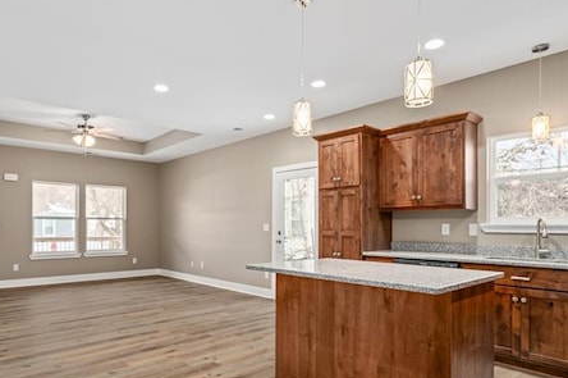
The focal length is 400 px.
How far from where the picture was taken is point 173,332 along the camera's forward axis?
428 cm

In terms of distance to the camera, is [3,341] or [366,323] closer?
[366,323]

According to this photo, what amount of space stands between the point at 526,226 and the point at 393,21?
2.28 metres

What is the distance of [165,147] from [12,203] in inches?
121

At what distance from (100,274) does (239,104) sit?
209 inches

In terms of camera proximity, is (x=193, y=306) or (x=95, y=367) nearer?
(x=95, y=367)

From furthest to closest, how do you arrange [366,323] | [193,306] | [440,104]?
[193,306] > [440,104] > [366,323]

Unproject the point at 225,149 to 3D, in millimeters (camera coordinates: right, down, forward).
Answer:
(-1126, -735, 7547)

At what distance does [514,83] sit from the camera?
4.19 m

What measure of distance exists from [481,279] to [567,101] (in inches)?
99.0

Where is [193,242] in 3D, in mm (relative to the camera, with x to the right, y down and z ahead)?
(-1907, 1132, 8159)

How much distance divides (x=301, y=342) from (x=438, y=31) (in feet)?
8.76

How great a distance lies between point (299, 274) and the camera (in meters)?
2.55

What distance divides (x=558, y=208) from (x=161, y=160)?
24.2 feet

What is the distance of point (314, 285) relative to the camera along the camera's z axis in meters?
2.72

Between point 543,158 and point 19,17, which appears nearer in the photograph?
point 19,17

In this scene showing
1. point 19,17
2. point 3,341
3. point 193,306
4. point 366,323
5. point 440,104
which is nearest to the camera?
point 366,323

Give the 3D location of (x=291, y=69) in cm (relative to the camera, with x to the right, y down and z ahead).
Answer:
(5, -118, 412)

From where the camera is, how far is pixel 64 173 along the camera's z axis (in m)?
7.80

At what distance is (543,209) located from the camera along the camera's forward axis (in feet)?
13.0

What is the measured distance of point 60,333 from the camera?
4.10 meters

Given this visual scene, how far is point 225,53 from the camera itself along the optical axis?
146 inches

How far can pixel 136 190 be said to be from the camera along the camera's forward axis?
8875mm
